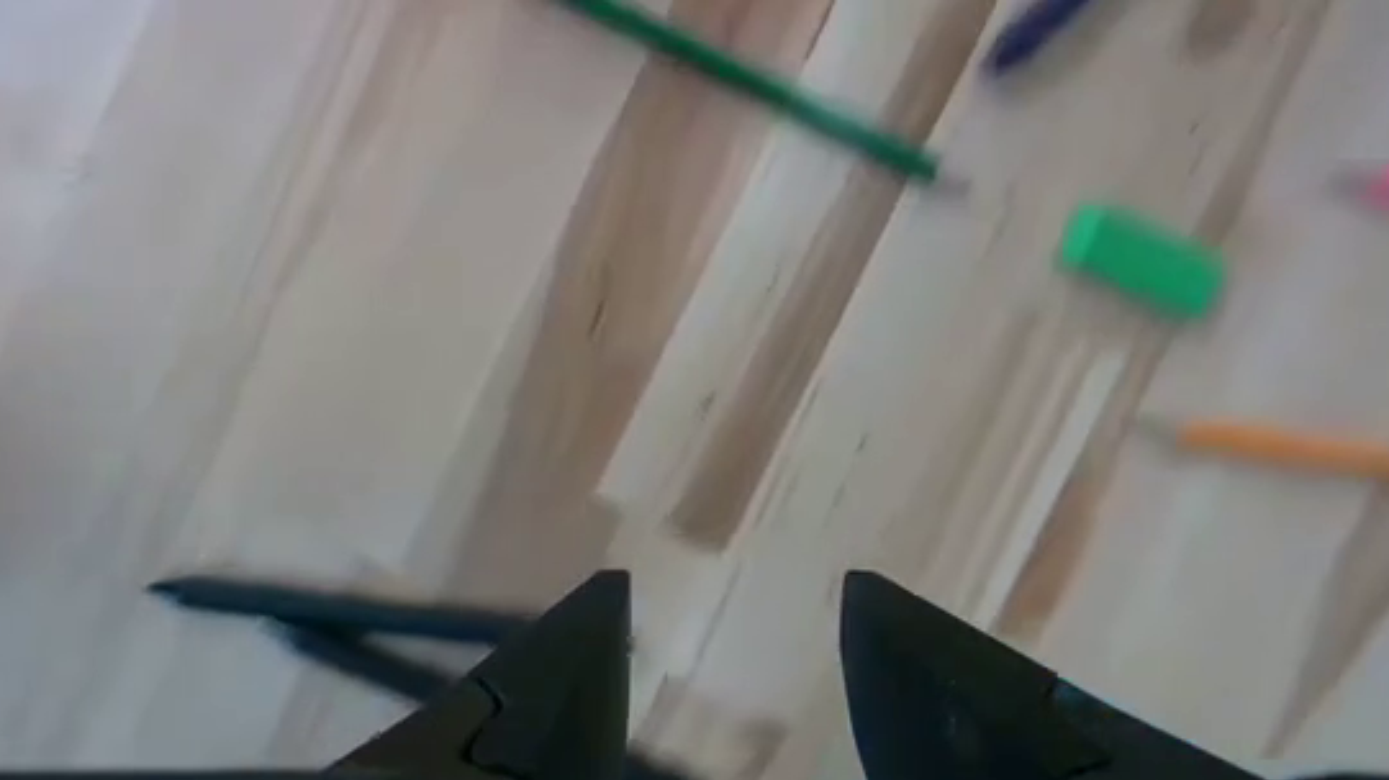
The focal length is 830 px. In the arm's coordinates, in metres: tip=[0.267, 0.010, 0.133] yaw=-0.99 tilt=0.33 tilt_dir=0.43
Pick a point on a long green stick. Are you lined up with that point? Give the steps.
Long green stick: at (686, 42)
Where the gripper would land: (683, 519)
Error right in the image ~ 0.001 m
Error up in the image ~ 0.145 m
Image right, in the arm's axes = (cos(yaw), sin(yaw)) = (cos(-0.99), sin(-0.99)) = (0.549, -0.836)
Image up, in the arm's axes = (-sin(yaw), cos(yaw)) = (0.836, 0.549)
Move = error right * image right + error up * image up = 0.001 * (0.549, -0.836) + 0.145 * (0.836, 0.549) = (0.122, 0.079) m
Target = tip + move = (0.267, 0.010) + (0.122, 0.079) = (0.389, 0.089) m
Distance to move = sqrt(0.122**2 + 0.079**2) = 0.145 m
Lined up (within 0.02 m)? 0.145 >= 0.02, so no
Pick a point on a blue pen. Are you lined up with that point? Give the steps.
Blue pen: at (1007, 52)
Where the gripper would land: (683, 519)
Error right in the image ~ 0.100 m
Error up in the image ~ 0.143 m
Image right, in the arm's axes = (cos(yaw), sin(yaw)) = (cos(-0.99), sin(-0.99)) = (0.549, -0.836)
Image up, in the arm's axes = (-sin(yaw), cos(yaw)) = (0.836, 0.549)
Move = error right * image right + error up * image up = 0.100 * (0.549, -0.836) + 0.143 * (0.836, 0.549) = (0.174, -0.005) m
Target = tip + move = (0.267, 0.010) + (0.174, -0.005) = (0.441, 0.005) m
Distance to move = sqrt(0.174**2 + (-0.005)**2) = 0.174 m
Lined up (within 0.02 m)? 0.174 >= 0.02, so no
